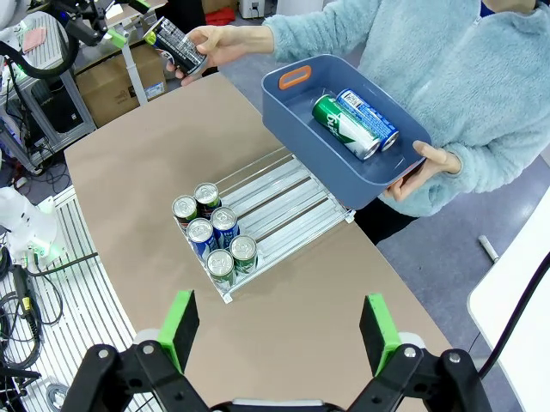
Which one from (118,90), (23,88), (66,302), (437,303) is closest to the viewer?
(66,302)

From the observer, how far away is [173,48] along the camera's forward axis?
0.456 meters

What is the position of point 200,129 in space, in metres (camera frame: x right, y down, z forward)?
(-0.216, -0.248, 0.871)

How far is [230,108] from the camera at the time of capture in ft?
2.999

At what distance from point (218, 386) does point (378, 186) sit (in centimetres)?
51.6

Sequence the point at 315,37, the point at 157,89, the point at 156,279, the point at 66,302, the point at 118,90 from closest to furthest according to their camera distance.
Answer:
the point at 315,37
the point at 156,279
the point at 66,302
the point at 118,90
the point at 157,89

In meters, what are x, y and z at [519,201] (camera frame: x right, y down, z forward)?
(1.986, -0.100, 1.949)

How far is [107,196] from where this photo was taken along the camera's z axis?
760 mm

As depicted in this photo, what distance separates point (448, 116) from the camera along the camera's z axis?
0.492m

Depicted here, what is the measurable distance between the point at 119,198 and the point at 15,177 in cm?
171.0

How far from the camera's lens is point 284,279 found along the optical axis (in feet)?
2.294

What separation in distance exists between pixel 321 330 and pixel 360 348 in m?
0.100

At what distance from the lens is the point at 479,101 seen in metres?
0.435

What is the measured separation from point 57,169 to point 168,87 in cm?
100.6

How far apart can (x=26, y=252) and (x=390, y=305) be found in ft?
3.435

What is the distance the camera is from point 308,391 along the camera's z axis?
1.944 feet

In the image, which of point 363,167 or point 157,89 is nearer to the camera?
point 363,167

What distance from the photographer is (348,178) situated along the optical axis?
47.0 cm

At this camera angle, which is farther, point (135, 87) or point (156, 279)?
point (135, 87)

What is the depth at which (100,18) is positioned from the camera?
0.352 m

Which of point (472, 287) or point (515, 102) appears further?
point (472, 287)

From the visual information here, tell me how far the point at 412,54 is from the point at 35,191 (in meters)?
2.192

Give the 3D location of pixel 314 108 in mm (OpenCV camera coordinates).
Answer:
(74, -190, 537)
